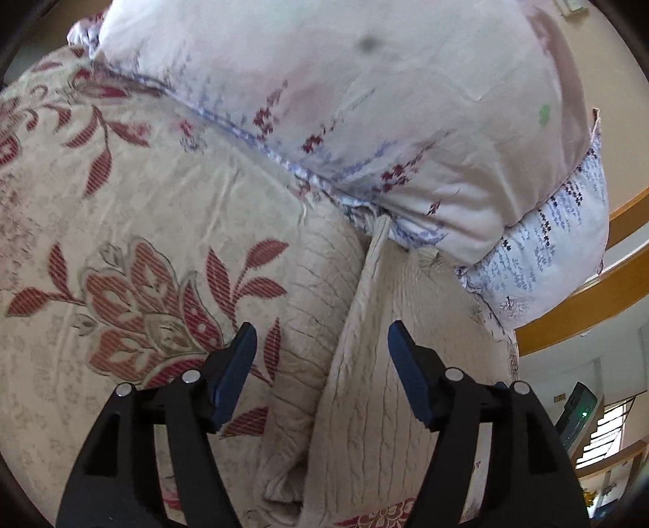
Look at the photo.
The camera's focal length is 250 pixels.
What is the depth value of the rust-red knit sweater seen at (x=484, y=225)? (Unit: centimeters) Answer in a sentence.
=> There isn't a rust-red knit sweater in this view.
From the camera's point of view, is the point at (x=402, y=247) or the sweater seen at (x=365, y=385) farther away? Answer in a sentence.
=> Comparing the point at (x=402, y=247) and the sweater seen at (x=365, y=385), the more distant object is the point at (x=402, y=247).
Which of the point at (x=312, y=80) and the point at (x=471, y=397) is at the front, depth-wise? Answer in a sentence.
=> Between the point at (x=471, y=397) and the point at (x=312, y=80), the nearer to the camera turns out to be the point at (x=471, y=397).
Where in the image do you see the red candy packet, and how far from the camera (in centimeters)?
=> I can't spot any red candy packet.
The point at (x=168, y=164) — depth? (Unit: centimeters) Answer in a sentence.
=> Relative to the camera, the point at (x=168, y=164) sits at a depth of 12.8 cm.
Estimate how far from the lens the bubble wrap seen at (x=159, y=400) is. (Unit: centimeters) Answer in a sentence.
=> I don't see the bubble wrap anywhere in the frame.
